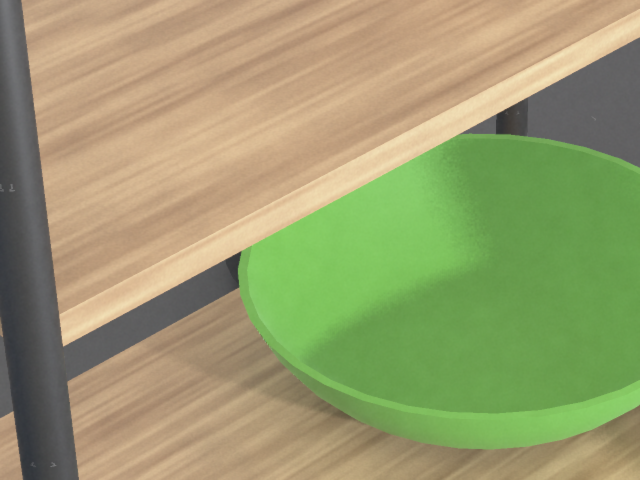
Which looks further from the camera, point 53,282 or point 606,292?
point 606,292

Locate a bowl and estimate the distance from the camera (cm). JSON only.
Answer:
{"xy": [464, 294], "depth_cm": 79.0}

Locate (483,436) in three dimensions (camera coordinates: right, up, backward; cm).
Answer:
(4.9, -5.9, -68.6)

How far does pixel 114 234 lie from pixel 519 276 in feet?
1.045

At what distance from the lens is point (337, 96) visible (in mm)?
541

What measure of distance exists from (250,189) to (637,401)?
0.737 feet

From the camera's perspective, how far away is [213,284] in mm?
1147

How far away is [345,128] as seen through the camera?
0.530 metres

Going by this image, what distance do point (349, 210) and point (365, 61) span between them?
24.0 centimetres

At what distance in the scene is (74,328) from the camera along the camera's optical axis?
479 mm

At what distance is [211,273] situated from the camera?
1.155 metres

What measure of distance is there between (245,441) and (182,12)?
0.201 meters

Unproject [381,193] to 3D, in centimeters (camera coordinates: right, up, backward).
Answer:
(2.1, 1.6, -79.8)

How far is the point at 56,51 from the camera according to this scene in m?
0.563

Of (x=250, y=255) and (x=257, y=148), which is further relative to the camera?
(x=250, y=255)

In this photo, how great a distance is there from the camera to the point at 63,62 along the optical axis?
55.8 cm

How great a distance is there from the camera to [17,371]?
470 mm

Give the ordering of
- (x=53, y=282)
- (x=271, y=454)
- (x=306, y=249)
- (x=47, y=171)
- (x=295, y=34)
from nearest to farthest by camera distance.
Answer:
(x=53, y=282) → (x=47, y=171) → (x=295, y=34) → (x=271, y=454) → (x=306, y=249)
